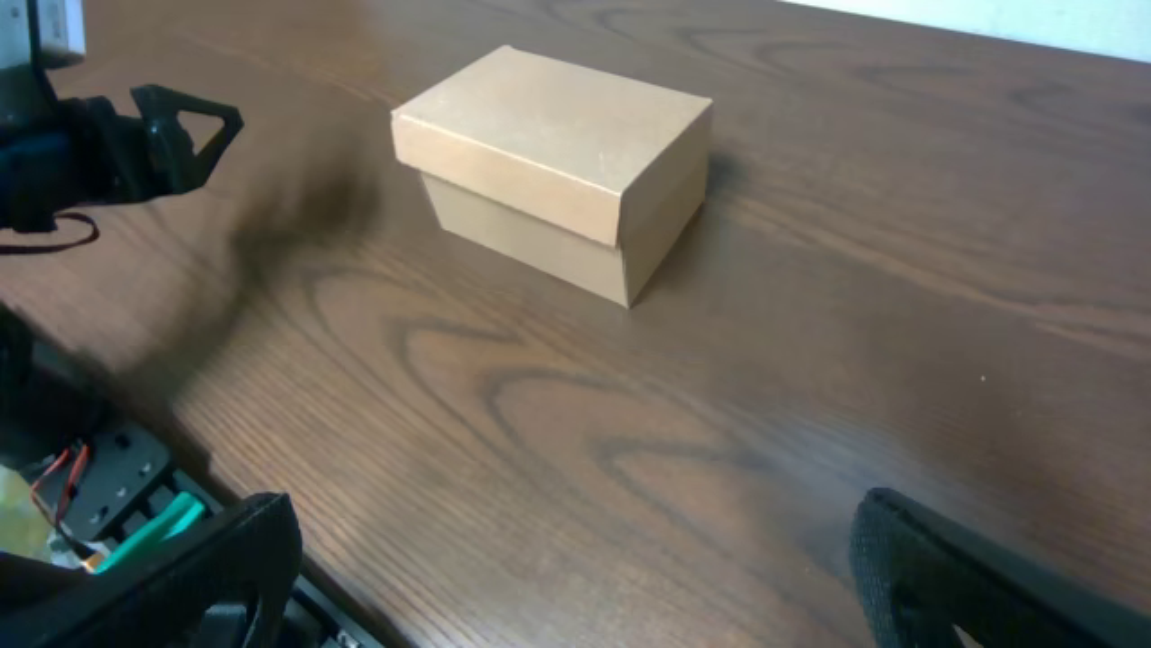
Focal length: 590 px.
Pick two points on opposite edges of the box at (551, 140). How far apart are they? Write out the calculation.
Real size ≈ 16.0 cm
Endpoints: (520, 260), (571, 65)
Apparent size = √((571 − 520)² + (260 − 65)²) = 202 px
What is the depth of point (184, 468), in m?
0.419
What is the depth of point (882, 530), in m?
0.086
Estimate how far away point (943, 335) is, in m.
0.402
